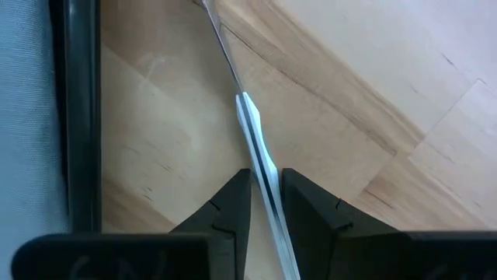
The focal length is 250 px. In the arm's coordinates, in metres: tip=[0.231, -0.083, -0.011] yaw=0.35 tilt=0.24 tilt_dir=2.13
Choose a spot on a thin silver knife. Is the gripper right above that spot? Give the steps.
Thin silver knife: at (256, 148)
Spot straight below the gripper: (272, 183)
Offset right in the picture ≈ -0.007 m
Offset up in the picture ≈ 0.015 m
Picture right, in the arm's axes = (cos(yaw), sin(yaw)) = (cos(0.35), sin(0.35)) = (0.939, 0.343)
Picture up, in the arm's axes = (-sin(yaw), cos(yaw)) = (-0.343, 0.939)
Move = offset right * picture right + offset up * picture up = -0.007 * (0.939, 0.343) + 0.015 * (-0.343, 0.939) = (-0.012, 0.012) m
Goal = tip + move = (0.231, -0.083) + (-0.012, 0.012) = (0.219, -0.071) m
Distance to move = sqrt((-0.012)^2 + 0.012^2) = 0.017 m
Lined up (within 0.02 m)? 0.017 < 0.02, so yes
